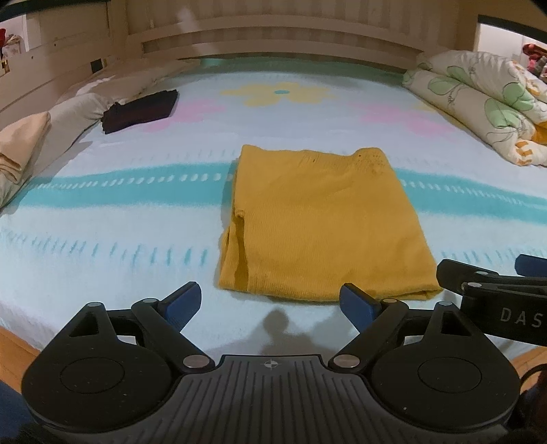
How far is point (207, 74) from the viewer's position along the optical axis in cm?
85.8

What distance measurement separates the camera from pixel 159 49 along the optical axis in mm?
990

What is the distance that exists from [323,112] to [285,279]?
46.7 centimetres

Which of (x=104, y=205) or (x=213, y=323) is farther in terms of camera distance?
(x=104, y=205)

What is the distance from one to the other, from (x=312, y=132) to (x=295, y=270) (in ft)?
1.10

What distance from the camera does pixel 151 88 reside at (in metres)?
0.76

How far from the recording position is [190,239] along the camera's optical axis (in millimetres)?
251

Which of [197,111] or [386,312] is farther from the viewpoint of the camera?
[197,111]

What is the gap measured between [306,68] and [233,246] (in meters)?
1.01

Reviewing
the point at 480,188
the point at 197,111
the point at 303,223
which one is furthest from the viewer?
the point at 197,111

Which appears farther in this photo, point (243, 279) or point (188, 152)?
point (188, 152)

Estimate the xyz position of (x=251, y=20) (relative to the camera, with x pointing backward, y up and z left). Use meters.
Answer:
(-0.901, 0.996, 0.089)

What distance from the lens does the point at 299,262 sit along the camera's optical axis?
20.7 centimetres

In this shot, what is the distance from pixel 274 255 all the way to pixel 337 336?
3.25 inches

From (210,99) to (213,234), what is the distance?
0.52 metres

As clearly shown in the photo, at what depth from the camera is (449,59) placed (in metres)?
0.55

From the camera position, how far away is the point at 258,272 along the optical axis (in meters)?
0.20

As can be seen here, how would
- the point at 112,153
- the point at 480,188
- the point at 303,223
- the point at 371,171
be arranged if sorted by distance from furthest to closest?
1. the point at 112,153
2. the point at 480,188
3. the point at 371,171
4. the point at 303,223

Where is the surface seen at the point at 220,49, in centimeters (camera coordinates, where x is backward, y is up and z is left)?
(-100.7, 88.9, 24.2)

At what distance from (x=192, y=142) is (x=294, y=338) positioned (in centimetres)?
37.6

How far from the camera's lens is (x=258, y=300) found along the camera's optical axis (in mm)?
201

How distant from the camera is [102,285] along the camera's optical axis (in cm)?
20.5

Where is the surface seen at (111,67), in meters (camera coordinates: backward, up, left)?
(-0.817, 0.742, 0.720)
